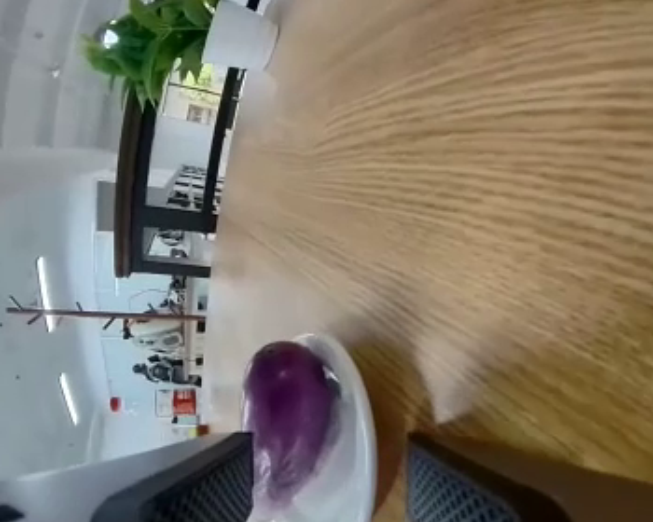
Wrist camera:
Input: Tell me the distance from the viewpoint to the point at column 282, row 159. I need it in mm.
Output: 269 mm
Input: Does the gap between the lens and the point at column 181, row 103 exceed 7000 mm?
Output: No
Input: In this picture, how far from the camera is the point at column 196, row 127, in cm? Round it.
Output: 504 cm
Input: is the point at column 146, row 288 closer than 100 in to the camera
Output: No
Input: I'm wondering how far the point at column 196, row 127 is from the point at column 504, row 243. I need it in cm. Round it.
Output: 617 cm
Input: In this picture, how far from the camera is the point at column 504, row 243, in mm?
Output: 78 mm
